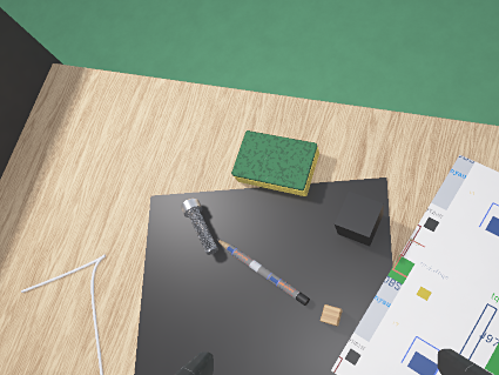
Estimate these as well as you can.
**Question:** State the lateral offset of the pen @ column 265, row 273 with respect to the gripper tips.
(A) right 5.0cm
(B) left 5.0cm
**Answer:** B

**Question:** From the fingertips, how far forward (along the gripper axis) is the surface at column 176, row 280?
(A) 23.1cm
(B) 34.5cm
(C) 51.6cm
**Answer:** B

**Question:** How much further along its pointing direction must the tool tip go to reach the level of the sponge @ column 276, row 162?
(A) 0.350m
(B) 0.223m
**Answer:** A

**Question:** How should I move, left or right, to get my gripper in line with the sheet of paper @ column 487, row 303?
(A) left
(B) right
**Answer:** B

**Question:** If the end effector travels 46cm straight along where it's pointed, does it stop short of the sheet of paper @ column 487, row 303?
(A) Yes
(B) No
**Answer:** B

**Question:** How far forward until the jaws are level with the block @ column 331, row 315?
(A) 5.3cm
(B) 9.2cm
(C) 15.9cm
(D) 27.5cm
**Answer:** D

